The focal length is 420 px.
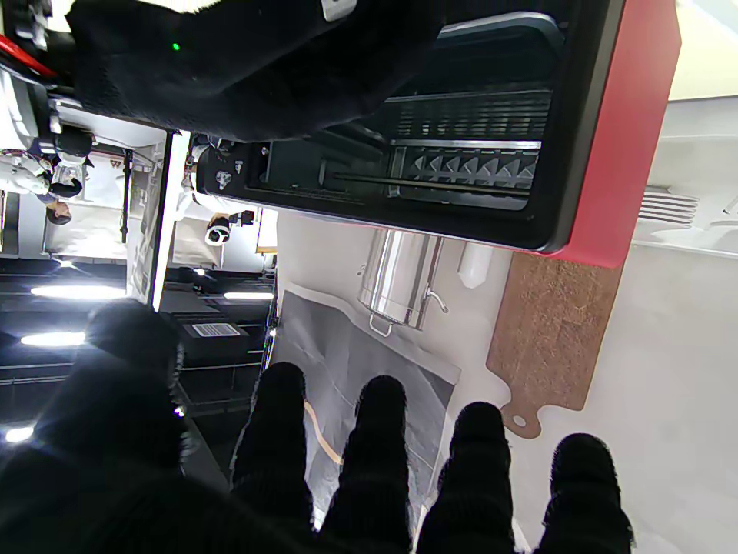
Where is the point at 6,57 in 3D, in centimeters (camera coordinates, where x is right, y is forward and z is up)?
(-13.7, 16.1, 8.3)

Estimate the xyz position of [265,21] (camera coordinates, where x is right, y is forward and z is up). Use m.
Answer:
(-0.038, 0.155, 0.093)

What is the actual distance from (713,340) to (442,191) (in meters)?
0.324

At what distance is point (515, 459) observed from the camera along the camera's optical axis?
57.3 centimetres

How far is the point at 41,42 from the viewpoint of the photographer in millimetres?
174

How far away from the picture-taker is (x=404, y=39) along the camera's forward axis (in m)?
0.211

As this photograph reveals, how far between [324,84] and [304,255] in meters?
0.813

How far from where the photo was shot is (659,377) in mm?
456

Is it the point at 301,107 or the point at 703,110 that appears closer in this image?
the point at 301,107

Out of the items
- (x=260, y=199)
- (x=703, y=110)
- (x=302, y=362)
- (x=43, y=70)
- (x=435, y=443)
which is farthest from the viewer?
(x=302, y=362)

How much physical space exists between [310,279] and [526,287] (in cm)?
54.5

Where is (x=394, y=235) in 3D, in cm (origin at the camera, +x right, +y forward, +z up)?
(4.8, 77.8, 7.7)

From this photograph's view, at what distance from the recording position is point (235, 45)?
0.516ft

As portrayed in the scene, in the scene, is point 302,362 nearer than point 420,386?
No

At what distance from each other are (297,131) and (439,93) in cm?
26.0

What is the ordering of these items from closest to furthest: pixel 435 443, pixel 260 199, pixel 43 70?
pixel 43 70 → pixel 260 199 → pixel 435 443

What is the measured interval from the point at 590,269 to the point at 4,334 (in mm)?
4132

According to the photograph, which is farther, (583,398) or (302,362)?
(302,362)

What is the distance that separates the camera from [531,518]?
1.813ft

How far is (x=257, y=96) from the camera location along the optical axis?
19.4 centimetres

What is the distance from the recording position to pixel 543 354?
0.549 meters

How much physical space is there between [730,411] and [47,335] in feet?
13.647

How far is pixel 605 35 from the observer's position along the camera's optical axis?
17.9cm
